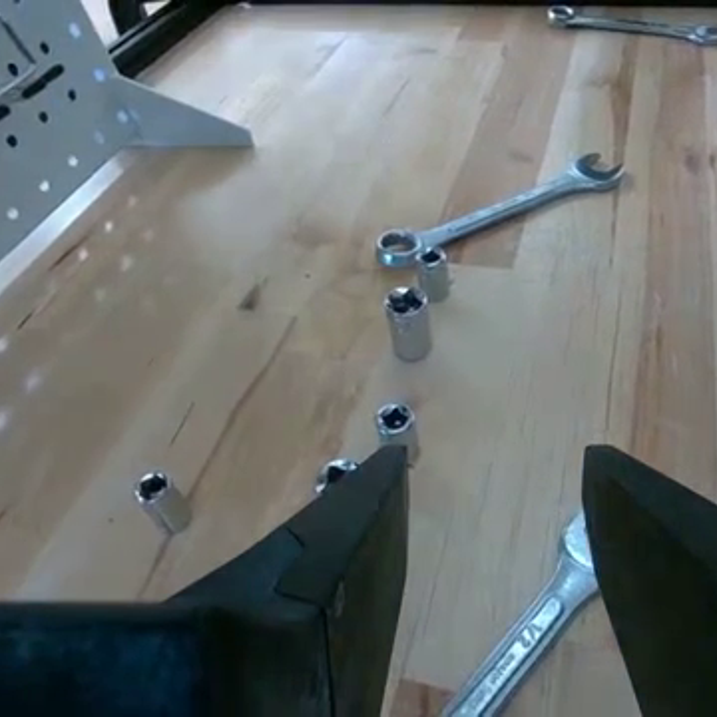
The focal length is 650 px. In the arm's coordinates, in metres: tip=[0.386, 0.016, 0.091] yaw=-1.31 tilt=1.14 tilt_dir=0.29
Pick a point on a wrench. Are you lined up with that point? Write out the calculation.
Wrench: pixel (526, 622)
Spot straight below the gripper: (512, 676)
Offset right in the image ≈ 0.005 m
Offset up in the image ≈ 0.014 m
Image right, in the arm's axes = (cos(yaw), sin(yaw)) = (cos(-1.31), sin(-1.31)) = (0.258, -0.966)
Image up, in the arm's axes = (-sin(yaw), cos(yaw)) = (0.966, 0.258)
Move = offset right · image right + offset up · image up = 0.005 · (0.258, -0.966) + 0.014 · (0.966, 0.258) = (0.015, -0.001) m
Goal = tip + move = (0.386, 0.016) + (0.015, -0.001) = (0.401, 0.015) m
Length of the move = √(0.015² + (-0.001)²) = 0.015 m
Lined up (within 0.02 m)? 0.015 < 0.02, so yes
